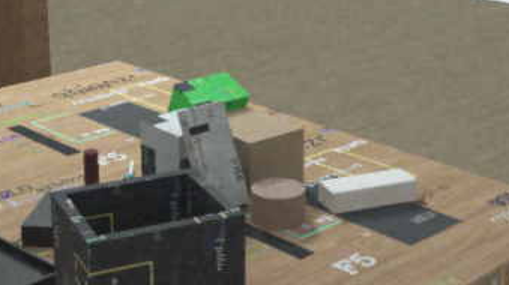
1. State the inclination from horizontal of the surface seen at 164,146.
90 degrees
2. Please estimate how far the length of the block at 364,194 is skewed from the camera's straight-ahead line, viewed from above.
69 degrees
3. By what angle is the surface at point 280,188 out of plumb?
90 degrees
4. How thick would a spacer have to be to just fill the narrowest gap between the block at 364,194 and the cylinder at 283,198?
2.5 cm
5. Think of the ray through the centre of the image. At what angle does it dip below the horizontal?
20 degrees
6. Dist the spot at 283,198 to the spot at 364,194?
8.7 cm
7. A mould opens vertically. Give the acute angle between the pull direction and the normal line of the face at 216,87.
23 degrees
